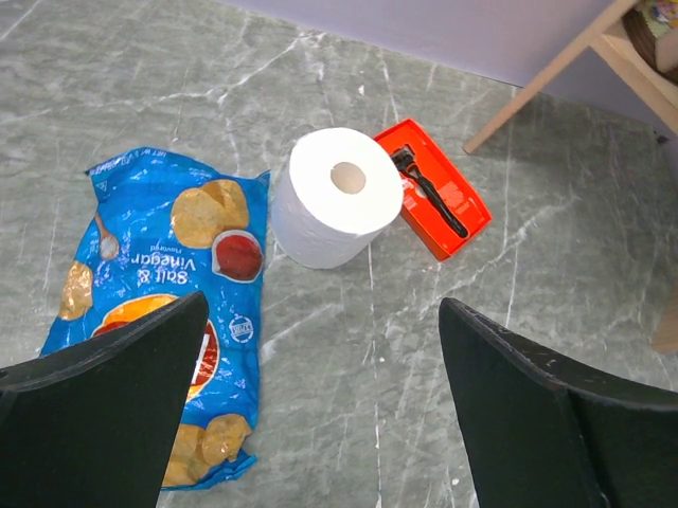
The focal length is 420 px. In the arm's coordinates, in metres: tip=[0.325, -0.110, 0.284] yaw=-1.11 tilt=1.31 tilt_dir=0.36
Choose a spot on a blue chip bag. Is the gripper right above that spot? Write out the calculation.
Blue chip bag: pixel (177, 228)
Spot straight below the gripper: (234, 381)
Offset right in the image ≈ -0.067 m
Offset up in the image ≈ 0.128 m
Image right, in the arm's axes = (cos(yaw), sin(yaw)) = (cos(-1.11), sin(-1.11)) = (0.445, -0.896)
Image up, in the arm's axes = (-sin(yaw), cos(yaw)) = (0.896, 0.445)
Move = offset right × image right + offset up × image up = -0.067 × (0.445, -0.896) + 0.128 × (0.896, 0.445) = (0.085, 0.117) m
Target = tip + move = (0.325, -0.110) + (0.085, 0.117) = (0.410, 0.007) m
Distance to move = √(0.085² + 0.117²) = 0.145 m
Lined up (within 0.02 m)? 0.145 ≥ 0.02, so no
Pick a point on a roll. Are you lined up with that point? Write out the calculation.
Roll: pixel (337, 198)
Spot straight below the gripper: (234, 381)
Offset right in the image ≈ 0.063 m
Offset up in the image ≈ 0.152 m
Image right, in the arm's axes = (cos(yaw), sin(yaw)) = (cos(-1.11), sin(-1.11)) = (0.445, -0.896)
Image up, in the arm's axes = (-sin(yaw), cos(yaw)) = (0.896, 0.445)
Move = offset right × image right + offset up × image up = 0.063 × (0.445, -0.896) + 0.152 × (0.896, 0.445) = (0.164, 0.011) m
Target = tip + move = (0.325, -0.110) + (0.164, 0.011) = (0.489, -0.099) m
Distance to move = √(0.164² + 0.011²) = 0.164 m
Lined up (within 0.02 m)? 0.164 ≥ 0.02, so no
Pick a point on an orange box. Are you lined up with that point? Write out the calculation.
Orange box: pixel (460, 196)
Spot straight below the gripper: (234, 381)
Offset right in the image ≈ 0.260 m
Offset up in the image ≈ 0.246 m
Image right, in the arm's axes = (cos(yaw), sin(yaw)) = (cos(-1.11), sin(-1.11)) = (0.445, -0.896)
Image up, in the arm's axes = (-sin(yaw), cos(yaw)) = (0.896, 0.445)
Move = offset right × image right + offset up × image up = 0.260 × (0.445, -0.896) + 0.246 × (0.896, 0.445) = (0.336, -0.123) m
Target = tip + move = (0.325, -0.110) + (0.336, -0.123) = (0.661, -0.233) m
Distance to move = √(0.336² + (-0.123)²) = 0.358 m
Lined up (within 0.02 m)? 0.358 ≥ 0.02, so no
